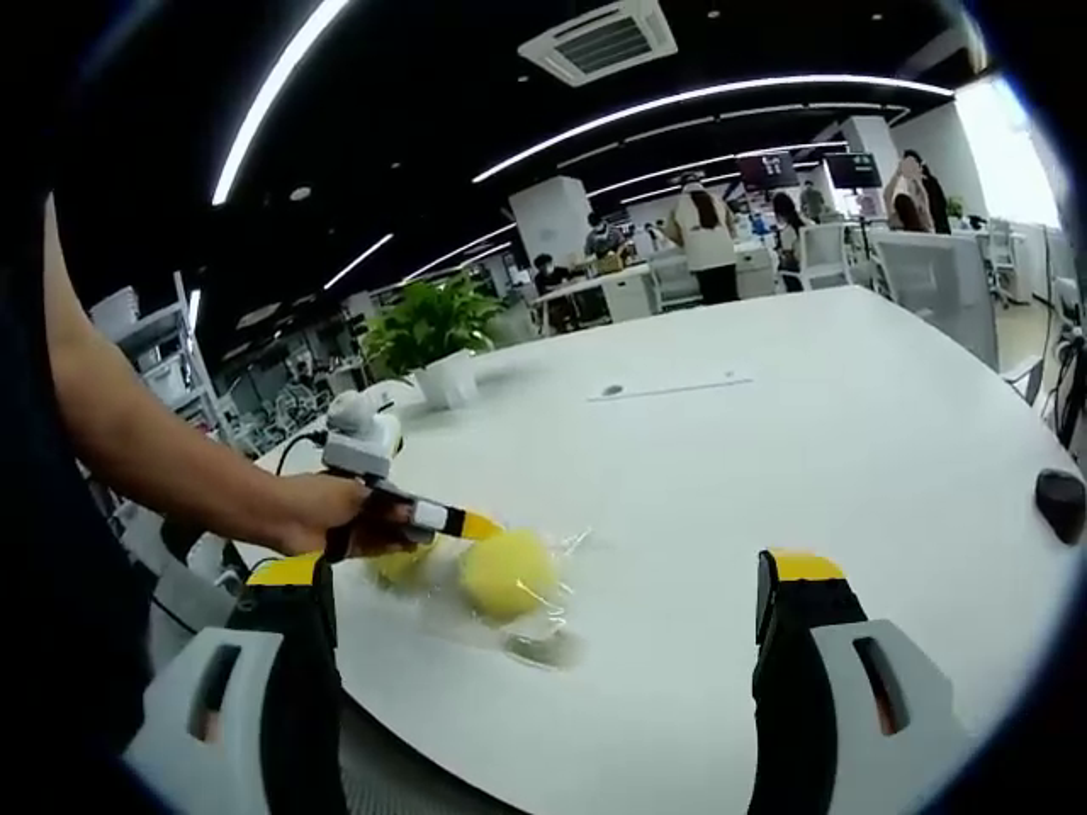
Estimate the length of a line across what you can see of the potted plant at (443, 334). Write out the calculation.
Physical size ≈ 26.3 cm
Opposite edges: (411, 373), (478, 292)
Apparent size = √((478 − 411)² + (373 − 292)²) = 105 px
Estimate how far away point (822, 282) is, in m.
1.793
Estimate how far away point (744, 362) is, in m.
0.559
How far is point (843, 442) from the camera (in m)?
0.287
